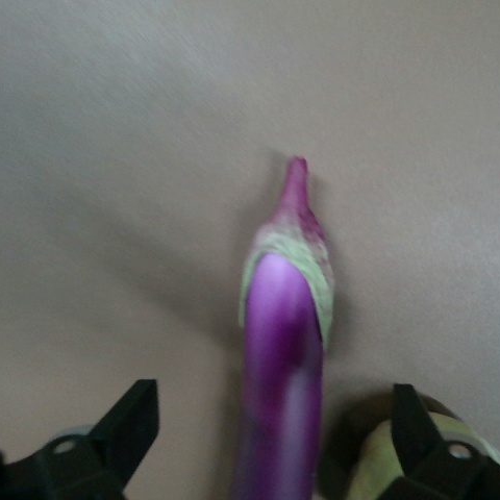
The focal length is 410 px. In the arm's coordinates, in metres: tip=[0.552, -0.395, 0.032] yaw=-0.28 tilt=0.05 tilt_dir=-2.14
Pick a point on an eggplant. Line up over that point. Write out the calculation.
Eggplant: pixel (277, 365)
Going straight down, the gripper lands at: (275, 407)
Gap right in the image ≈ 0.001 m
Gap up in the image ≈ 0.020 m
Image right, in the arm's axes = (cos(yaw), sin(yaw)) = (cos(-0.28), sin(-0.28)) = (0.961, -0.276)
Image up, in the arm's axes = (-sin(yaw), cos(yaw)) = (0.276, 0.961)
Move = gap right × image right + gap up × image up = 0.001 × (0.961, -0.276) + 0.020 × (0.276, 0.961) = (0.006, 0.019) m
New position = tip + move = (0.552, -0.395) + (0.006, 0.019) = (0.558, -0.376) m
Distance to move = √(0.006² + 0.019²) = 0.01992 m
Lined up before moving (within 0.02 m)? 0.01992 < 0.02, so yes
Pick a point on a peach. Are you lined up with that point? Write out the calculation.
Peach: pixel (375, 465)
Going straight down, the gripper lands at: (275, 407)
Gap right in the image ≈ 0.042 m
Gap up in the image ≈ -0.030 m
Image right, in the arm's axes = (cos(yaw), sin(yaw)) = (cos(-0.28), sin(-0.28)) = (0.961, -0.276)
Image up, in the arm's axes = (-sin(yaw), cos(yaw)) = (0.276, 0.961)
Move = gap right × image right + gap up × image up = 0.042 × (0.961, -0.276) + (-0.030) × (0.276, 0.961) = (0.032, -0.040) m
New position = tip + move = (0.552, -0.395) + (0.032, -0.040) = (0.584, -0.435) m
Distance to move = √(0.032² + (-0.040)²) = 0.051 m
Lined up (within 0.02 m)? 0.051 ≥ 0.02, so no
